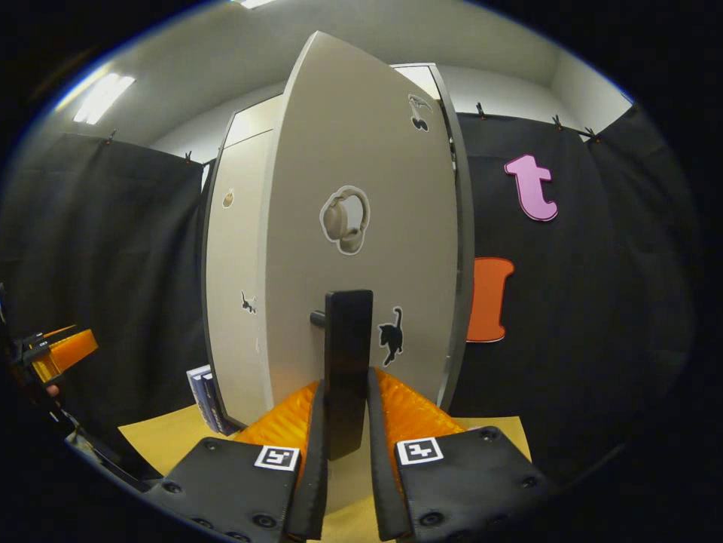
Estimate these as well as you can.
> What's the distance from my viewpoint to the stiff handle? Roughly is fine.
12 centimetres
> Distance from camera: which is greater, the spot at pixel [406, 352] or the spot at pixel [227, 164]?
the spot at pixel [227, 164]
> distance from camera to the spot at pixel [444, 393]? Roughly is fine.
30 centimetres
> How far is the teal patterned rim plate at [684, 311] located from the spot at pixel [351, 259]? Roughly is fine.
no teal patterned rim plate visible
